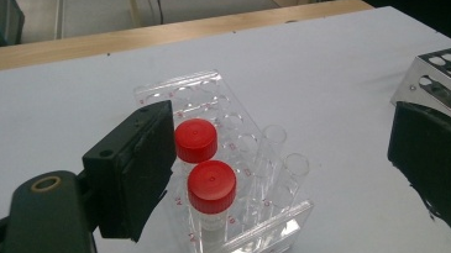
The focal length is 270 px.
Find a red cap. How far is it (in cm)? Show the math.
Location: (211, 180)
Edges: (211, 161), (211, 214)
Size in the image = 214 - 161 = 53 px
Physical size: about 2.2 cm
Distance = focal length * physical size / size in the image = 270 * 2.2 / 53 = 11.2 cm
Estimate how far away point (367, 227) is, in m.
0.235
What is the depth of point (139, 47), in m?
0.437
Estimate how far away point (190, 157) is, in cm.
12.7
